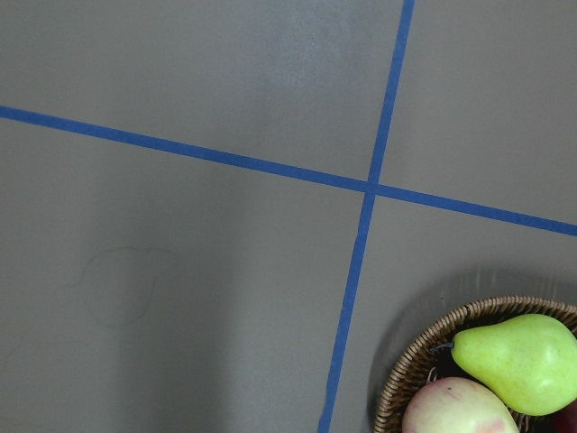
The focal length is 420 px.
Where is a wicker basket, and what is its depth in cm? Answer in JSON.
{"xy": [417, 367], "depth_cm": 34.9}
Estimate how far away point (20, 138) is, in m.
0.354
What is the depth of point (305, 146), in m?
0.367
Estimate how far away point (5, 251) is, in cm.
35.1
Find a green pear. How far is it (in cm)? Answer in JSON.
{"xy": [524, 356], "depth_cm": 30.8}
